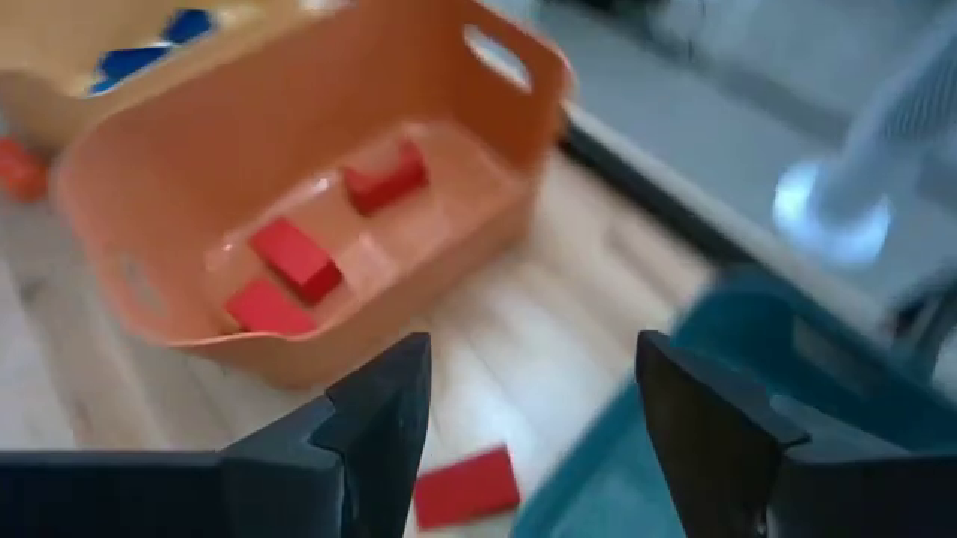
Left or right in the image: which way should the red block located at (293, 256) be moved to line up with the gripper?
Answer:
right
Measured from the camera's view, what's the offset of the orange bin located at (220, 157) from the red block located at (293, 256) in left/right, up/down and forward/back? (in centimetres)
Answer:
left 6.1 centimetres; up 7.3 centimetres; forward 1.9 centimetres
